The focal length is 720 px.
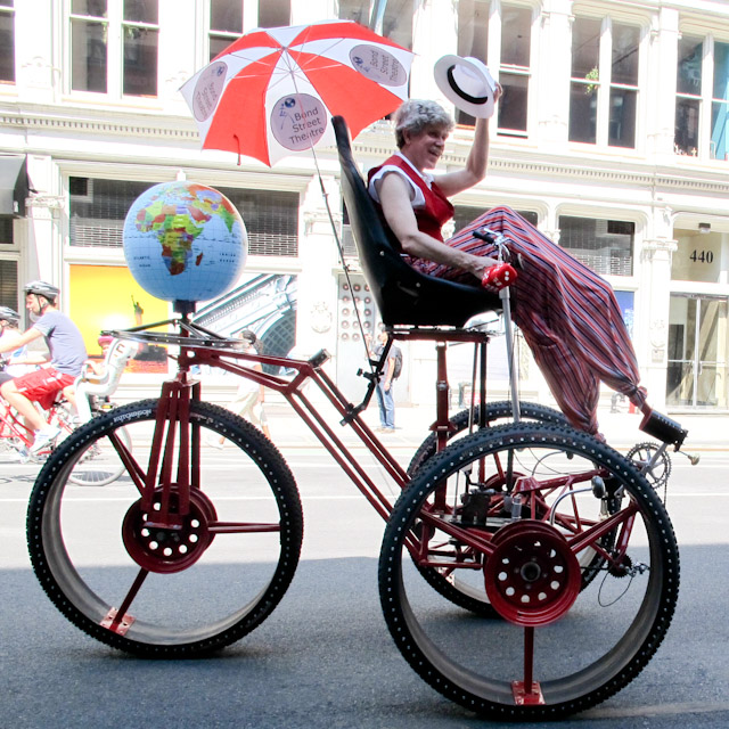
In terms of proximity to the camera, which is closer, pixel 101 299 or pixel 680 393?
pixel 101 299

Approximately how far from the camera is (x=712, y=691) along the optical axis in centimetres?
269

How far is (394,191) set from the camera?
2641mm

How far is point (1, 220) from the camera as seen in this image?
13.8 meters

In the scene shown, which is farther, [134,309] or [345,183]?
[134,309]

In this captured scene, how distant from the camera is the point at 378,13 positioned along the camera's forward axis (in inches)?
463

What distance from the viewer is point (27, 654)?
2904 mm

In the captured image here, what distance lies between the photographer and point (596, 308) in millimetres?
2641

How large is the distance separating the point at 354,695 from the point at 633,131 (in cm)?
1752

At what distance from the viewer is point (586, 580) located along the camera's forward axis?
3078mm

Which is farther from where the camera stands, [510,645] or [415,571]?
[415,571]

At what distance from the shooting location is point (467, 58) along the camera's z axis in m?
2.54

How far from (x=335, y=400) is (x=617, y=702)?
1510 millimetres

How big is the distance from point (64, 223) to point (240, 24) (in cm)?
552

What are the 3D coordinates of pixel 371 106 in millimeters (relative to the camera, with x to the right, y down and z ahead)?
(36, -1238, 3447)

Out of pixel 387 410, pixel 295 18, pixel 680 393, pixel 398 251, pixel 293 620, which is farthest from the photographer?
pixel 680 393

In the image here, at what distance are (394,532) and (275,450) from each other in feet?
2.13

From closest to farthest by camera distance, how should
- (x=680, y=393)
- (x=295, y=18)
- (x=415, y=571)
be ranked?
(x=415, y=571), (x=295, y=18), (x=680, y=393)

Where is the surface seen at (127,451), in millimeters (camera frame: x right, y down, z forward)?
(-986, 362, 2982)

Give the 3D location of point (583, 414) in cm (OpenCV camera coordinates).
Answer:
(82, 18, 268)

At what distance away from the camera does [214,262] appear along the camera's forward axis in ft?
9.00

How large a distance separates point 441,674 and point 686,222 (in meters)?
17.6

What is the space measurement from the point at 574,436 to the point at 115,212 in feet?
45.1
